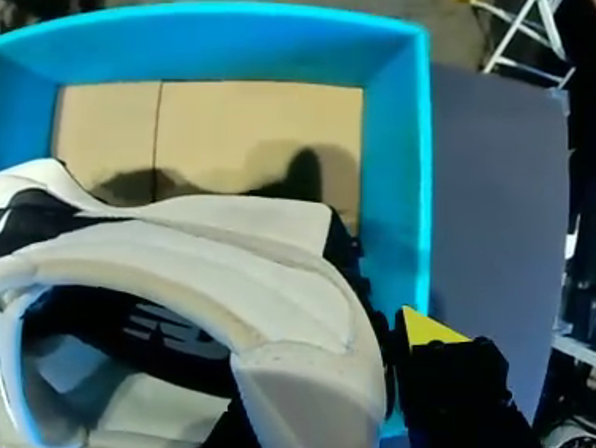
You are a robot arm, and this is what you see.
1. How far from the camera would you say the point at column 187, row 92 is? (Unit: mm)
305 mm
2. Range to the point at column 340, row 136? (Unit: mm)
321 mm
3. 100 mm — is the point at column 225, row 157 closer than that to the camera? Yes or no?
no
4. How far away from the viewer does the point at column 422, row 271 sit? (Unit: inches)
7.9 in
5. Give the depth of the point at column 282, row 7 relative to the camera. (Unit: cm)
17.7 cm
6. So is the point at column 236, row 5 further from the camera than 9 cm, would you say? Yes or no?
yes
